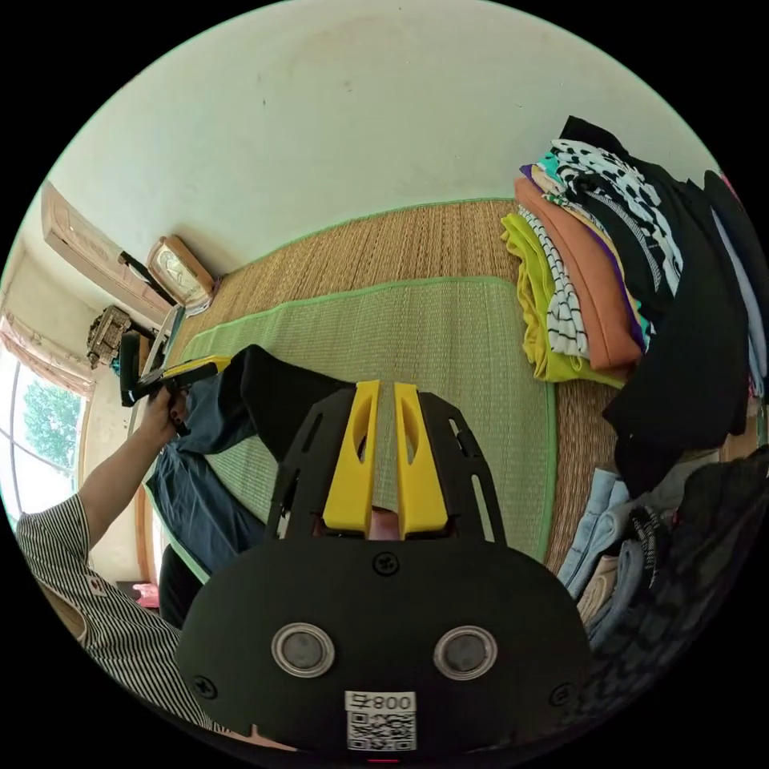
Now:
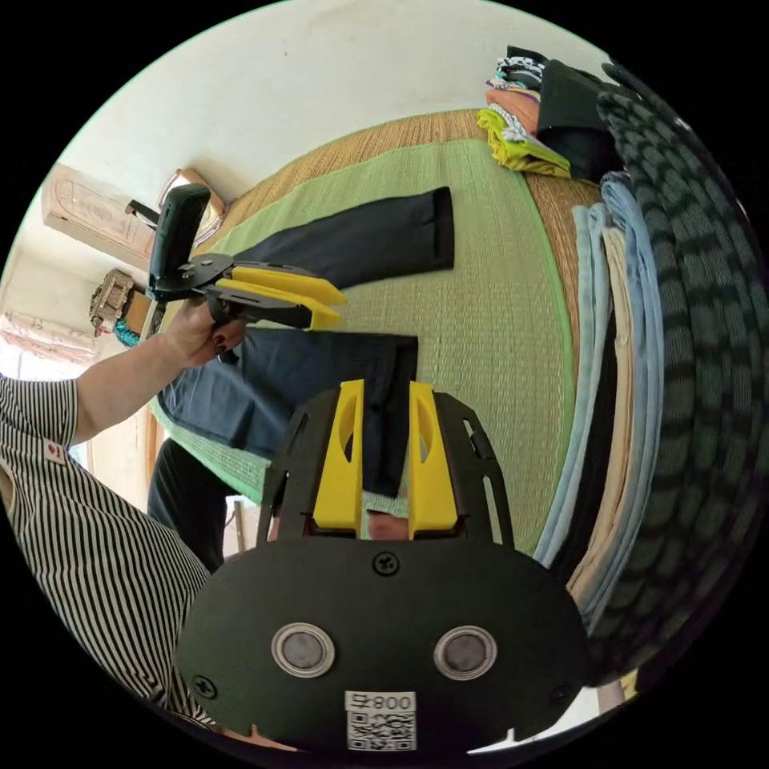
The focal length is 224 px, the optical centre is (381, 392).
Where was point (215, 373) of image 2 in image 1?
[214, 528]
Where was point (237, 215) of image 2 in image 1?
[226, 302]
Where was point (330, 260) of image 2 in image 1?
hidden
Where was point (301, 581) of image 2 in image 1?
on the gripper
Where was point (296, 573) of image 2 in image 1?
on the gripper
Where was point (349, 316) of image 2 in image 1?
hidden
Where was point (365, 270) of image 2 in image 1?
hidden
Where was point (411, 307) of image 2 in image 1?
hidden
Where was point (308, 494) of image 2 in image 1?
on the gripper
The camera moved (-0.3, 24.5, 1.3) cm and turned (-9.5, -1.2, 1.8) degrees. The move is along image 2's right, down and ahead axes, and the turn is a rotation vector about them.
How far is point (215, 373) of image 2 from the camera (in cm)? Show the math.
In image 1: (214, 528)
Lens distortion: too large to triangulate
Estimated depth ≈ 34.0 cm
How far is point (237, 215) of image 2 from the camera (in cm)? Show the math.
In image 1: (226, 302)
Lens distortion: too large to triangulate
Estimated depth ≈ 52.9 cm
